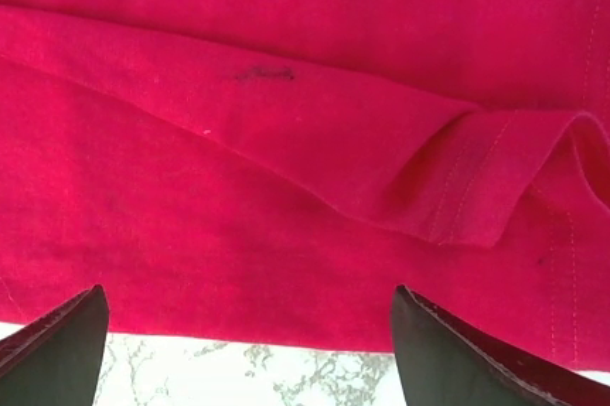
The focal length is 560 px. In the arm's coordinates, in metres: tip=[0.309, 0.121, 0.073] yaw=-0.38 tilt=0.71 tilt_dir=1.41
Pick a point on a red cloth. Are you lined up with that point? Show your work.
Red cloth: pixel (254, 109)
Spot straight below the gripper: (275, 257)
Gap right in the image: about -0.007 m
Gap up in the image: about 0.053 m
Image right, in the arm's axes = (cos(yaw), sin(yaw)) = (cos(-0.38), sin(-0.38)) = (0.929, -0.371)
Image up, in the arm's axes = (-sin(yaw), cos(yaw)) = (0.371, 0.929)
Move = gap right * image right + gap up * image up = -0.007 * (0.929, -0.371) + 0.053 * (0.371, 0.929) = (0.013, 0.052) m
New position = tip + move = (0.309, 0.121) + (0.013, 0.052) = (0.322, 0.173) m
Distance to move = sqrt(0.013^2 + 0.052^2) = 0.054 m
Lined up (within 0.02 m)? 0.054 >= 0.02, so no
